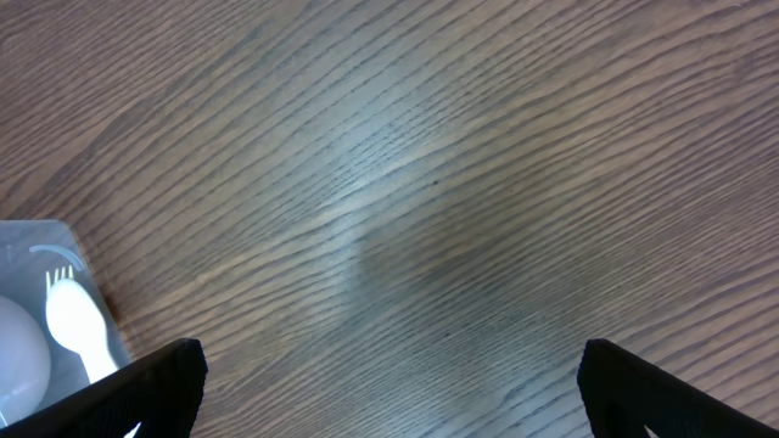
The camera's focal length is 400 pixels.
What lateral offset separates the container at (37, 245) from the gripper's fingertips?
A. 24.1 centimetres to the right
B. 24.1 centimetres to the left
B
Looking down the gripper's axis, how far ahead of the tips is the container at (37, 245)?
A. 30.8 centimetres
B. 16.3 centimetres
B
